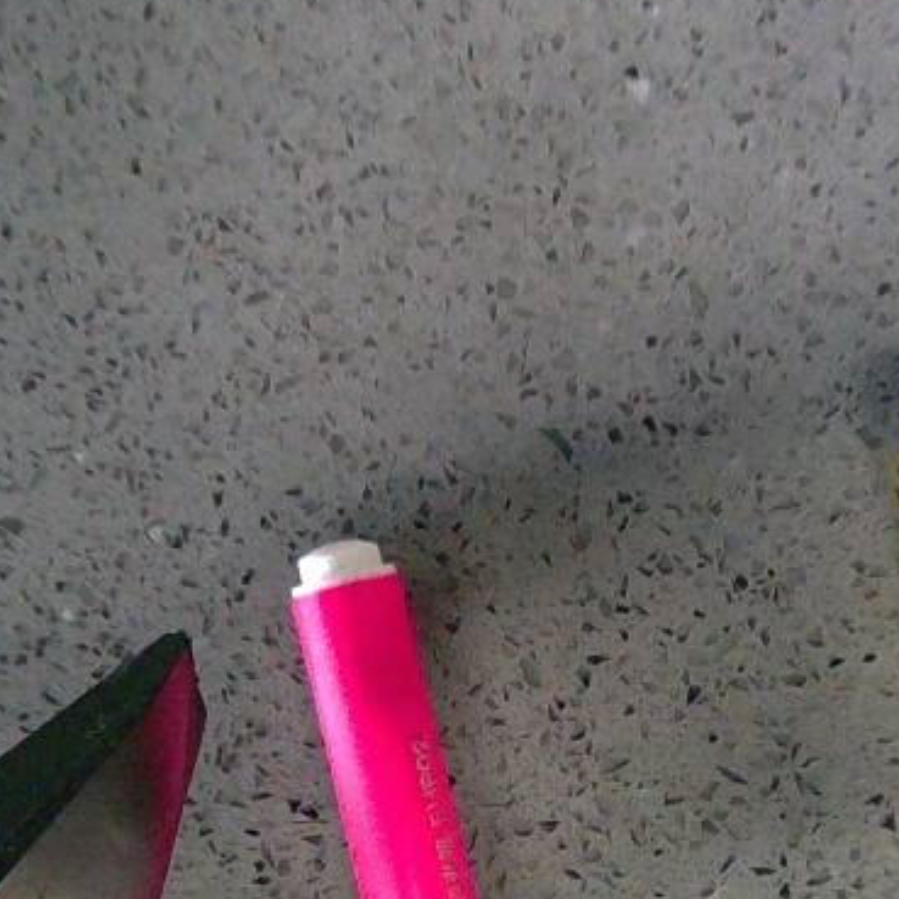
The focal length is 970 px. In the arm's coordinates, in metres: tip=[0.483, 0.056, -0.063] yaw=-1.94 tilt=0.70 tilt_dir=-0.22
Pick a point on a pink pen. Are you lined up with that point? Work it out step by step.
Pink pen: pixel (352, 602)
Where the gripper would land, going straight down: (581, 647)
Offset right in the image: about -0.030 m
Offset up in the image: about 0.006 m
Image right, in the arm's axes = (cos(yaw), sin(yaw)) = (cos(-1.94), sin(-1.94)) = (-0.361, -0.933)
Image up, in the arm's axes = (-sin(yaw), cos(yaw)) = (0.933, -0.361)
Move = offset right * image right + offset up * image up = -0.030 * (-0.361, -0.933) + 0.006 * (0.933, -0.361) = (0.016, 0.026) m
New position = tip + move = (0.483, 0.056) + (0.016, 0.026) = (0.499, 0.082) m
Length of the move = sqrt(0.016^2 + 0.026^2) = 0.031 m
Lined up (within 0.02 m)? 0.031 >= 0.02, so no
